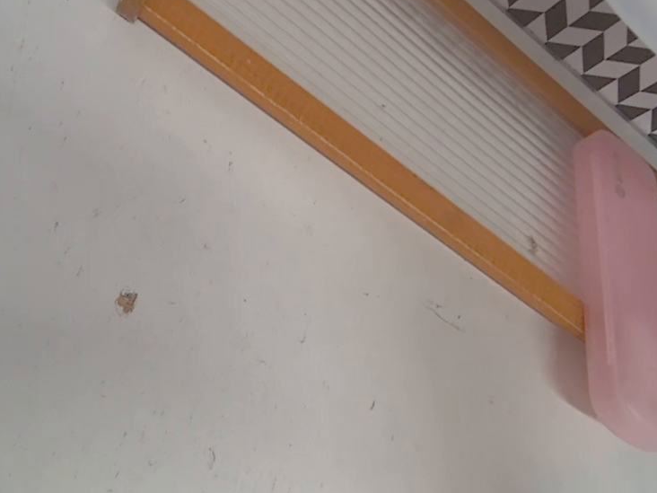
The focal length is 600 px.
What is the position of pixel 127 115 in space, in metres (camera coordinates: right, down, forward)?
(-0.106, -0.064, 0.302)

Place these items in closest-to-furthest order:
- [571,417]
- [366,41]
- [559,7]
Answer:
[366,41] < [571,417] < [559,7]

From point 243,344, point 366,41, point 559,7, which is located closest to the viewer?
point 243,344

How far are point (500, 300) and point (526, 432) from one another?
80 millimetres

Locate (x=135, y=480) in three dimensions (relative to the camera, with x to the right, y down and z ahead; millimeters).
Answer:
(-83, 95, 246)

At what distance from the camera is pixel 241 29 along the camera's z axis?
343mm

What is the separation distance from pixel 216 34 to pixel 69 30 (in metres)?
0.080

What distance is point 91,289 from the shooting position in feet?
0.858

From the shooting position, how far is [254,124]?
0.355m

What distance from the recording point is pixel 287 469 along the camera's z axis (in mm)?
300

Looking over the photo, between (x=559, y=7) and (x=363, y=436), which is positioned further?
(x=559, y=7)

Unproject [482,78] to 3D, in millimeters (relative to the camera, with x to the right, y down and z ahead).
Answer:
(105, -115, 483)

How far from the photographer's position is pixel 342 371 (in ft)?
1.120

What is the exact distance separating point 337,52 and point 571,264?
21.5 centimetres

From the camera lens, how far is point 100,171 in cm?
28.3

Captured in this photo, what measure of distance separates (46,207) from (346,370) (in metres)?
0.180

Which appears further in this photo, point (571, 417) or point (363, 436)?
point (571, 417)

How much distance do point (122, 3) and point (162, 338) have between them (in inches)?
6.55

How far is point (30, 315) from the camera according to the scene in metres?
0.238

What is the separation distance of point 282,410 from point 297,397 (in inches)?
0.46

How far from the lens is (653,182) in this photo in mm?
534

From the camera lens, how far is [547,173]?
493mm

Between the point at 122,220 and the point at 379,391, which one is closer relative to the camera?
the point at 122,220
